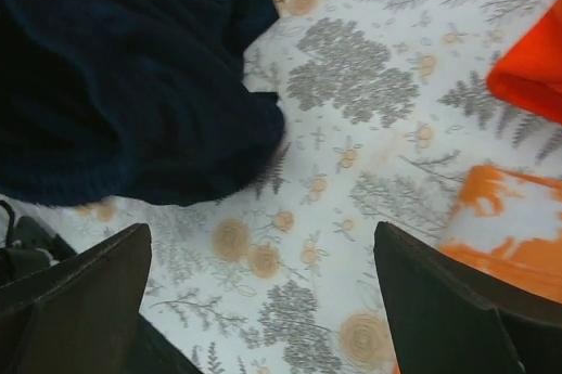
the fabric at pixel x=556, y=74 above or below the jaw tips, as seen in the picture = above
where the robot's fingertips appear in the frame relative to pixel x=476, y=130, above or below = below
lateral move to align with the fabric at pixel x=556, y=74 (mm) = right 177
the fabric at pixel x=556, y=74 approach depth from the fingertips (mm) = 133
